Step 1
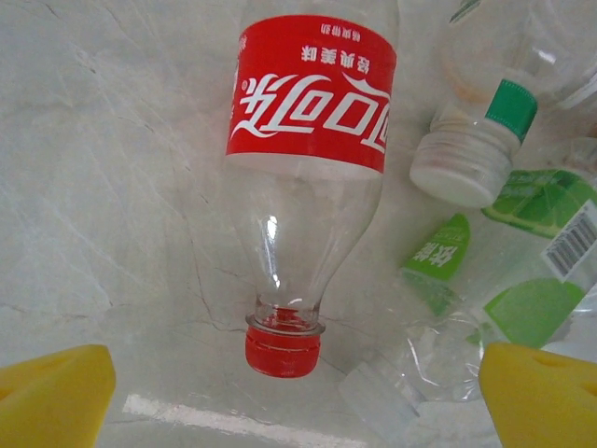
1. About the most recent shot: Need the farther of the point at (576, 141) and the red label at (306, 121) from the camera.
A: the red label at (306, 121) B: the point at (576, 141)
B: the point at (576, 141)
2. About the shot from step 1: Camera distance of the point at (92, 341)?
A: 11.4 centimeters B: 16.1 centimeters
B: 16.1 centimeters
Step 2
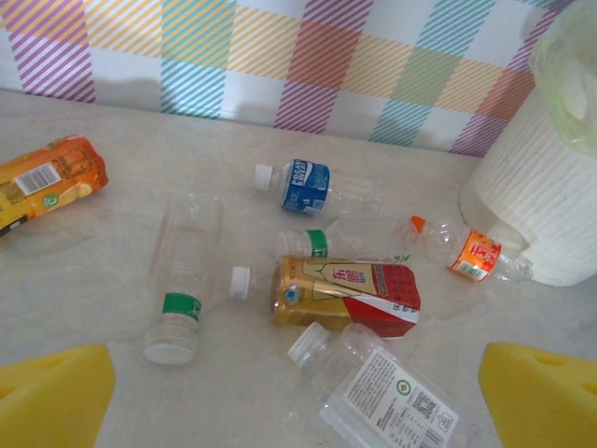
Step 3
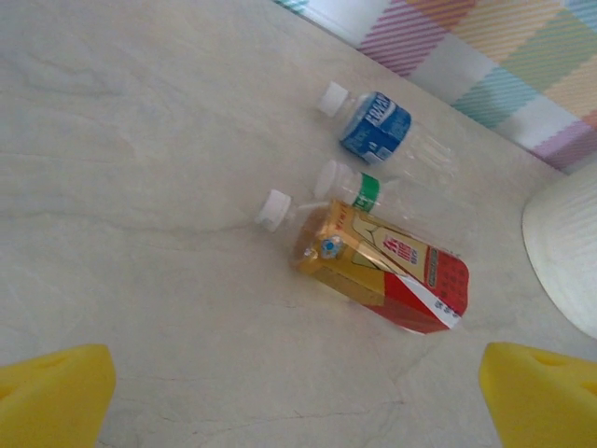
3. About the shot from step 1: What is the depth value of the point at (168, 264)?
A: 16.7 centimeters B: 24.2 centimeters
A: 16.7 centimeters
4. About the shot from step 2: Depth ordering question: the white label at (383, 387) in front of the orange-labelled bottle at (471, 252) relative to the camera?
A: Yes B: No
A: Yes
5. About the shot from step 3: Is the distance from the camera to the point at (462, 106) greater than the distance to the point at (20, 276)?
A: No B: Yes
B: Yes
